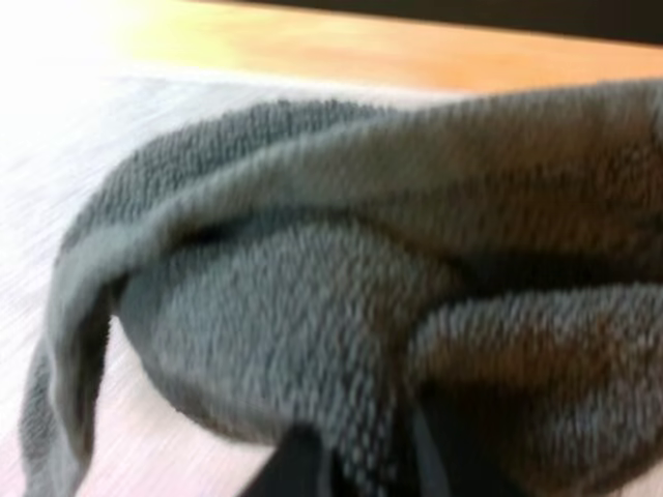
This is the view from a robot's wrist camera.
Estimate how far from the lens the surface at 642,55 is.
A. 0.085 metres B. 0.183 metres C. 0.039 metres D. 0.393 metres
D.
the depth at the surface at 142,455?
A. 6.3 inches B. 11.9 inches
B.
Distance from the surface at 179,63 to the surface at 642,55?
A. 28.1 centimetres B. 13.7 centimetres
A.
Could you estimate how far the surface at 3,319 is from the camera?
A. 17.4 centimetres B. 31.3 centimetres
B.
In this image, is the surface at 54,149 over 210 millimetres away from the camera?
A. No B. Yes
B.
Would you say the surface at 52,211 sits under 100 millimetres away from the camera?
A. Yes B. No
B.
